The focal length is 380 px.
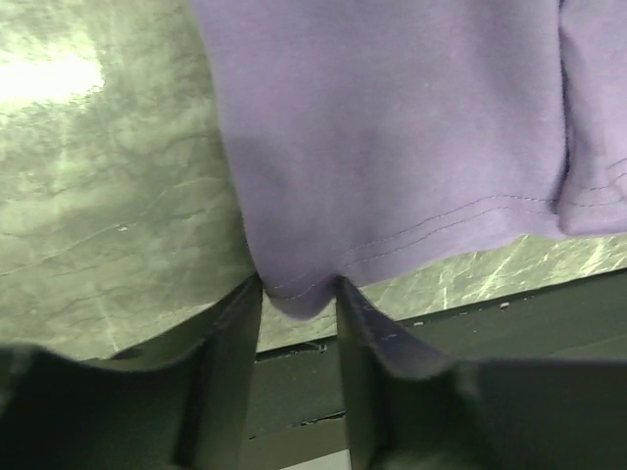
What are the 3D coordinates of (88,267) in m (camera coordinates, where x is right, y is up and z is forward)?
(-0.074, -0.010, 0.127)

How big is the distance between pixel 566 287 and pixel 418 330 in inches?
3.68

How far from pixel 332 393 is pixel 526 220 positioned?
0.13 metres

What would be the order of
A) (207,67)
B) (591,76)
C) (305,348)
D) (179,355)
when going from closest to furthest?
(179,355)
(207,67)
(591,76)
(305,348)

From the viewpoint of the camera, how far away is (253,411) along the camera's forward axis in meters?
0.20

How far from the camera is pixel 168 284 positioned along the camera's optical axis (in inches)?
5.51

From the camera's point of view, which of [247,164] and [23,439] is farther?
[247,164]

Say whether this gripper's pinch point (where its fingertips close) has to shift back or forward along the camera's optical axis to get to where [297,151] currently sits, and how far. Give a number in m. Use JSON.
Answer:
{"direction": "back", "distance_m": 0.032}

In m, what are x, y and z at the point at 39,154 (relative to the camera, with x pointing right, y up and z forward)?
(-0.073, 0.022, 0.101)

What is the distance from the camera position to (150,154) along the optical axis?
0.11m

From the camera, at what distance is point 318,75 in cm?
10.5

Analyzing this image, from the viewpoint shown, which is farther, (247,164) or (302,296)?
(302,296)

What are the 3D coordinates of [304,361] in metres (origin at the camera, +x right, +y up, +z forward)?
(-0.004, -0.062, 0.190)

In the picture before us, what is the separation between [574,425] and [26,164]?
0.13 meters

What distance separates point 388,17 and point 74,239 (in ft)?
0.37

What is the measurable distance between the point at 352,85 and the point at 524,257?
0.14 meters

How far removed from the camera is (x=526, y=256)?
0.19 m

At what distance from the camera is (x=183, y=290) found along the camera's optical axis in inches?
5.65

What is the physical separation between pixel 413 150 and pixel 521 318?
15.2cm

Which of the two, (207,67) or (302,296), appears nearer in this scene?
(207,67)

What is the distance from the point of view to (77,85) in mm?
94

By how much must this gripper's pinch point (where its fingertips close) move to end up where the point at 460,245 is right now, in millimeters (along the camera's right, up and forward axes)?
(67, 14, 9)

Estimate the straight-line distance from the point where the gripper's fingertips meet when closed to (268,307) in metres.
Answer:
0.02

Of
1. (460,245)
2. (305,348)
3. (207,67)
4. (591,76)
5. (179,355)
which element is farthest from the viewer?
(305,348)

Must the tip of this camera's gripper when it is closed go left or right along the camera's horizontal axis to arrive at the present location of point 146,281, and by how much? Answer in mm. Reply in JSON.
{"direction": "left", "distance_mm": 53}

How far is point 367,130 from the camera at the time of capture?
119 mm

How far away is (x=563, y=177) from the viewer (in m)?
0.14
